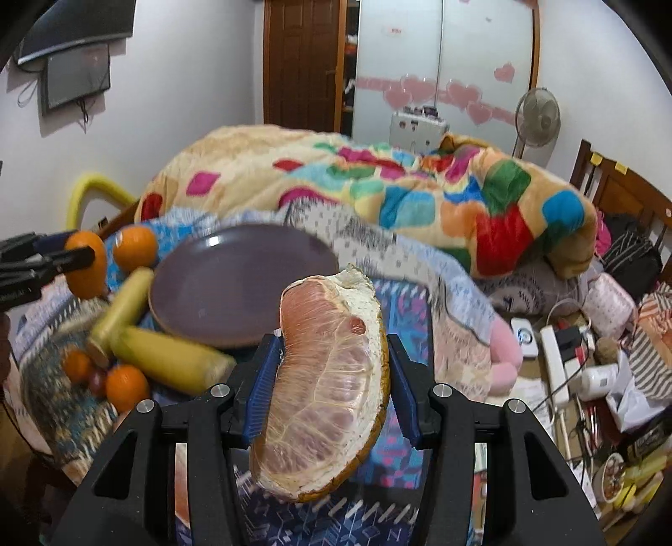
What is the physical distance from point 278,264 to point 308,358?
0.623 feet

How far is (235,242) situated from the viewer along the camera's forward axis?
1.007 feet

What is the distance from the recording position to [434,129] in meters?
1.340

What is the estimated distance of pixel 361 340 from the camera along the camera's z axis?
0.103 metres

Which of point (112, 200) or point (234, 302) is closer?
point (234, 302)

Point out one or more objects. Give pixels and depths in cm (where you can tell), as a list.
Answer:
- power strip [555, 361]
- plate [240, 282]: 25.6 cm
- peeled pomelo wedge [328, 391]: 8.8 cm

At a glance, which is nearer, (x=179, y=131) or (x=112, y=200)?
(x=112, y=200)

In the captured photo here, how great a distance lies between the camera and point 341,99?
165.3cm

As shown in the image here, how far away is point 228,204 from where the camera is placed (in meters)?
0.535

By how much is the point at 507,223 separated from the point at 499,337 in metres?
0.240

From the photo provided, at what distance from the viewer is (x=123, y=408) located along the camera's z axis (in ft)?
0.407

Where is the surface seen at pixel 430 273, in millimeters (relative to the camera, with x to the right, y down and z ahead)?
(125, -6, 303)

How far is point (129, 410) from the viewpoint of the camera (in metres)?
0.125

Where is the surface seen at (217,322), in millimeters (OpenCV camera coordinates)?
(-96, 38, 210)

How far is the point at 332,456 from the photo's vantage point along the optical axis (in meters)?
0.072

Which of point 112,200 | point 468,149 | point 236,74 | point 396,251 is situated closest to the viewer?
point 396,251

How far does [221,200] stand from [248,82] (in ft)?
7.990

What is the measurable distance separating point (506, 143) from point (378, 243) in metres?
2.050
